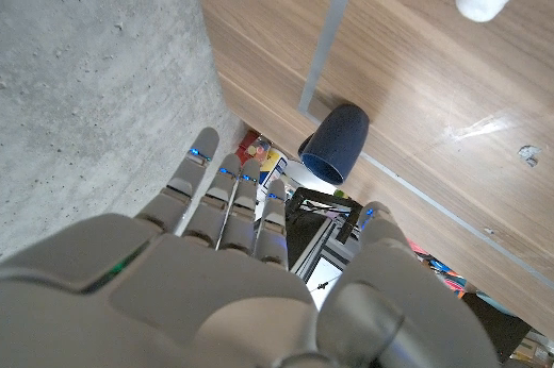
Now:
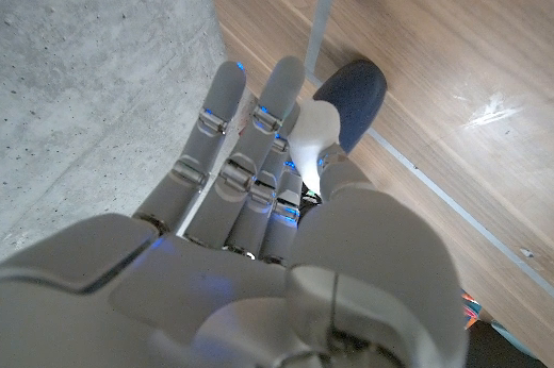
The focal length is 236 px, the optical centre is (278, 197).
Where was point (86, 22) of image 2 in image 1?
[124, 98]
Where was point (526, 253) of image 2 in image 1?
[489, 231]
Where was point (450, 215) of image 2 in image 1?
[428, 209]
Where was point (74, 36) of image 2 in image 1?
[115, 110]
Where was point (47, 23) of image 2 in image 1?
[98, 106]
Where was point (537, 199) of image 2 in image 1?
[487, 192]
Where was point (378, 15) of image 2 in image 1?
[359, 77]
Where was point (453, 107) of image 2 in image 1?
[419, 135]
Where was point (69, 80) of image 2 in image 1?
[108, 144]
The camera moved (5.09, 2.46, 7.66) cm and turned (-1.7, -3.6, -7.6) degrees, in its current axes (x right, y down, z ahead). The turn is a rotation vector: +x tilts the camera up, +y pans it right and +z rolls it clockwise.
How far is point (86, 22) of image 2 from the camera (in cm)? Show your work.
Match in image 1: (124, 98)
Lens distortion: small, but non-square pixels can throw off triangulation
Depth ≈ 31.0 cm
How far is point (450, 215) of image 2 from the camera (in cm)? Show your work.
Match in image 1: (428, 209)
Lens distortion: small
With the camera's turn undone = (428, 209) rotated by (1.7, 3.6, 7.6) degrees = (447, 224)
Shift in y = 224 - 215 = 9 px, too small to triangulate
Depth ≈ 41.3 cm
